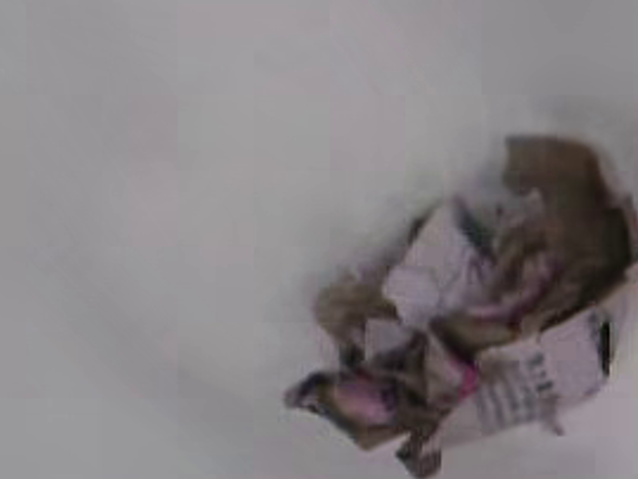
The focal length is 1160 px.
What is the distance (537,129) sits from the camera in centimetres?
16.9

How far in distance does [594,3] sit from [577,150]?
0.068 feet

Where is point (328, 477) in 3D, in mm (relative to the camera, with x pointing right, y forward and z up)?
(1, 190, -39)

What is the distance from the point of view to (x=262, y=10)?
170 millimetres

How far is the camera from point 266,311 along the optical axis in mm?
183

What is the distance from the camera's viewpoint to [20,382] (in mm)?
193

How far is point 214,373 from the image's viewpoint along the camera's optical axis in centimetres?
18.7

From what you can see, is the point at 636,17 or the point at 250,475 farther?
the point at 250,475

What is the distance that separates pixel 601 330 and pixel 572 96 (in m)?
0.034

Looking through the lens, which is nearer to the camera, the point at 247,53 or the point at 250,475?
the point at 247,53

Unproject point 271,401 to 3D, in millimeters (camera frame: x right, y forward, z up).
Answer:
(-8, 187, -26)

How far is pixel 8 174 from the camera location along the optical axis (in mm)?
182

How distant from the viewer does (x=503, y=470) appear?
7.29 inches

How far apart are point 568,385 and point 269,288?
0.048 metres

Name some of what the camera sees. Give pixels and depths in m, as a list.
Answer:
- crumpled paper [477,321]: 0.155 m

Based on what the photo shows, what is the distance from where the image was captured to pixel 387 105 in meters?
0.171

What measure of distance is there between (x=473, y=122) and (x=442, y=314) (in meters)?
0.029
